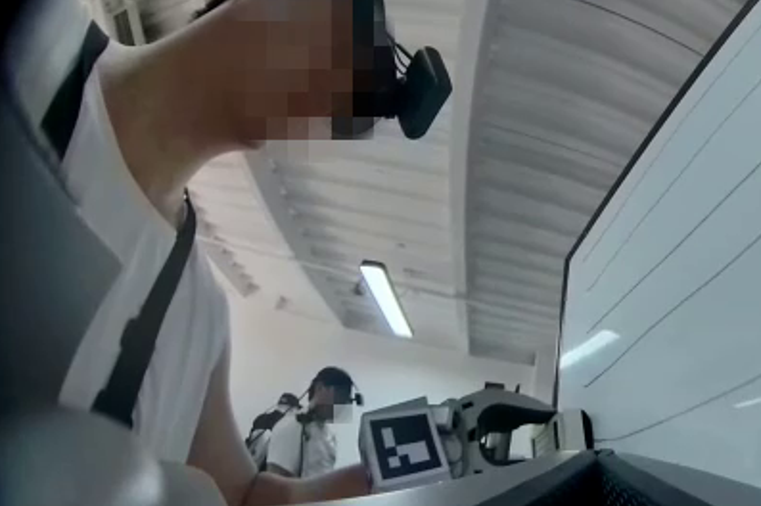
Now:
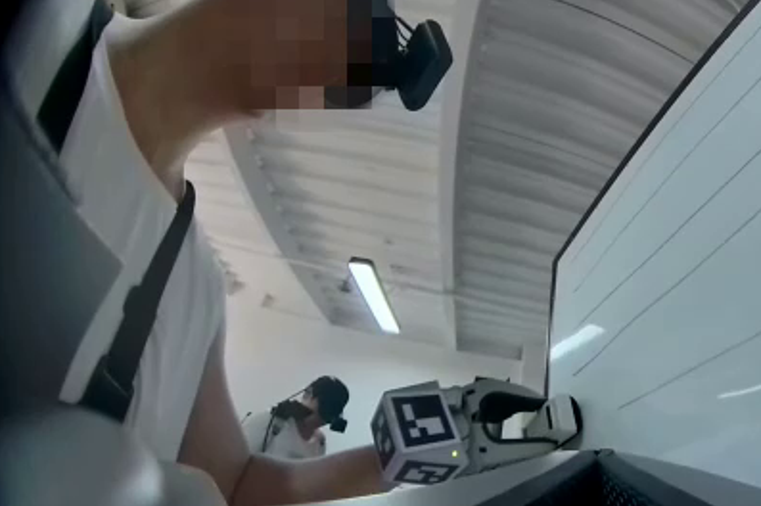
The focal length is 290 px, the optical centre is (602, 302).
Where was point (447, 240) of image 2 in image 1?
[459, 243]
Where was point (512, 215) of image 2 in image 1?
[525, 218]
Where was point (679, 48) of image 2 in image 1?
[690, 42]
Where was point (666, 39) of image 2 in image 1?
[676, 32]
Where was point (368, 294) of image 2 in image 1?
[381, 297]
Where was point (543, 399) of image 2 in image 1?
[551, 412]
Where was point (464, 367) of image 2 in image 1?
[476, 372]
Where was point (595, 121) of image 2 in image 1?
[607, 120]
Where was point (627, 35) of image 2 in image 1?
[639, 31]
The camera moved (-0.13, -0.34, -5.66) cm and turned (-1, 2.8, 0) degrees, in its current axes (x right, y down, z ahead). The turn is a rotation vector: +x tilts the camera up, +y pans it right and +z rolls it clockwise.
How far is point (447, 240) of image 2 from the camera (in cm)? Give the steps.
Same point in image 1: (459, 243)
Lens distortion: too large to triangulate
Estimated depth ≈ 192.4 cm
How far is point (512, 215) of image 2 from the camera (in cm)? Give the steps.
Same point in image 1: (525, 218)
Lens distortion: small
With the camera's turn undone = (525, 218) rotated by (1, -2.8, 0) degrees = (509, 211)
Parallax in y = 211 - 215 = -4 px, too small to triangulate
Estimated depth ≈ 208.6 cm
